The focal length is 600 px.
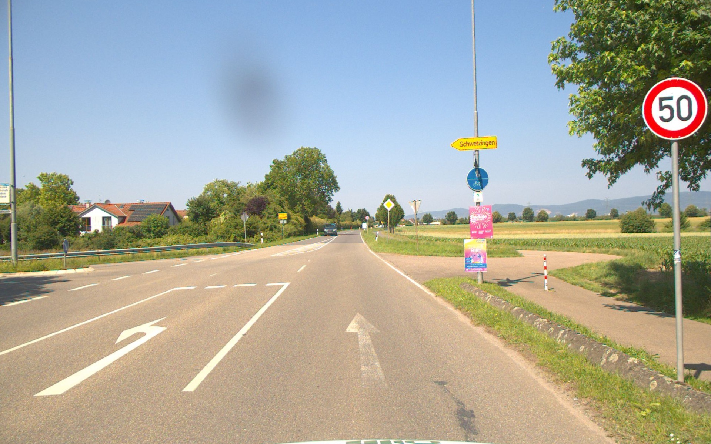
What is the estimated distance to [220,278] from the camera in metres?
18.1

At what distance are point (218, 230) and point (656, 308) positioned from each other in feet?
213

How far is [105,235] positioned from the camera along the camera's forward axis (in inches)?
3142

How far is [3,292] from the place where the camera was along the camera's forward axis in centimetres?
1815

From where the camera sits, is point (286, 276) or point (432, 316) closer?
point (432, 316)

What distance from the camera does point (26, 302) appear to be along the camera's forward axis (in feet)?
47.5

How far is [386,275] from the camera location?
17525mm

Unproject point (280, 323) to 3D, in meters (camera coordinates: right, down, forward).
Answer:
(-1.25, 1.55, 9.26)

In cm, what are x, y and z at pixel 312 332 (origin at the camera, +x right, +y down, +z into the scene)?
(-68, 153, 840)

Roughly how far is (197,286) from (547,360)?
11.3 meters

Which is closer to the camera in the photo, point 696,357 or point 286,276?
point 696,357

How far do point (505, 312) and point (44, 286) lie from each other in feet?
50.2

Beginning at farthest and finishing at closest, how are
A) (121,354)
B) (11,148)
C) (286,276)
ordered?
(11,148) > (286,276) > (121,354)

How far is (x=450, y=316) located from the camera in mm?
9773

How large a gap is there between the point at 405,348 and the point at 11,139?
24470 mm

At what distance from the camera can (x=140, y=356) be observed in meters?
7.13

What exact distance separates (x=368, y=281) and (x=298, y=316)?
594 centimetres

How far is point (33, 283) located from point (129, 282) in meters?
3.92

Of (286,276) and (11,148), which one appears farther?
(11,148)

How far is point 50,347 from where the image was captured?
791 centimetres

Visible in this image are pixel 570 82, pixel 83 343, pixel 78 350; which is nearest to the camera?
pixel 78 350

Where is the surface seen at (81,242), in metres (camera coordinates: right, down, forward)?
(-37.25, 3.04, 79.47)

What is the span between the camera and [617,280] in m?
18.9
